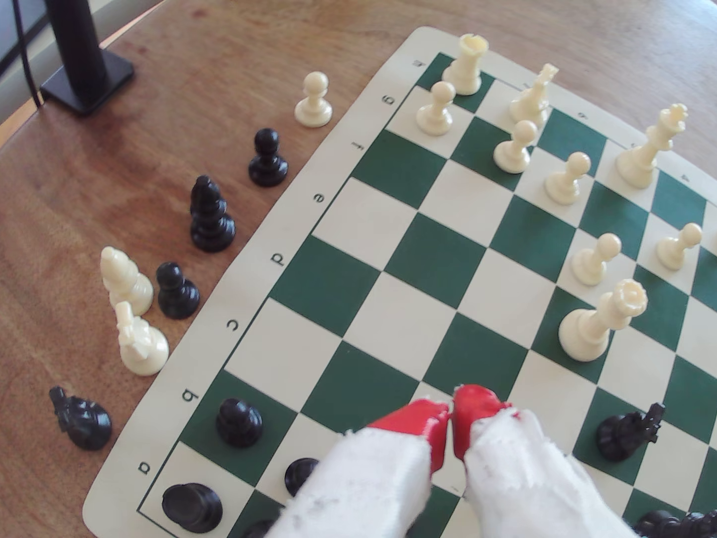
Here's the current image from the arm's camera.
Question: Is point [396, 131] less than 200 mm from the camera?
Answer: No

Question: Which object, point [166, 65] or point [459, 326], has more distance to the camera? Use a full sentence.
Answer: Seen from the camera, of point [166, 65] and point [459, 326] the further one is point [166, 65].

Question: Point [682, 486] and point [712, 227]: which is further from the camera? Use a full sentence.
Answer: Between point [682, 486] and point [712, 227], the greater distance from the camera belongs to point [712, 227].

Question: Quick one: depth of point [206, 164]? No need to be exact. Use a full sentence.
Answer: Looking through the camera, point [206, 164] is about 276 mm away.

